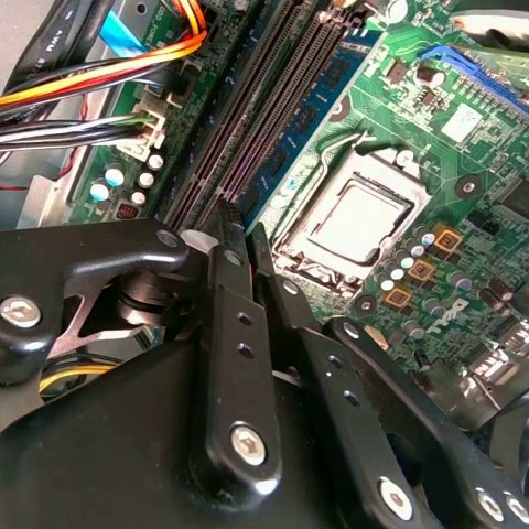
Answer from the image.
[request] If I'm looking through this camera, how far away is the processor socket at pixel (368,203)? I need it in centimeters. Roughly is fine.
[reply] ~19 centimeters
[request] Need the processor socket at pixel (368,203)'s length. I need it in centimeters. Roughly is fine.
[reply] ~7 centimeters
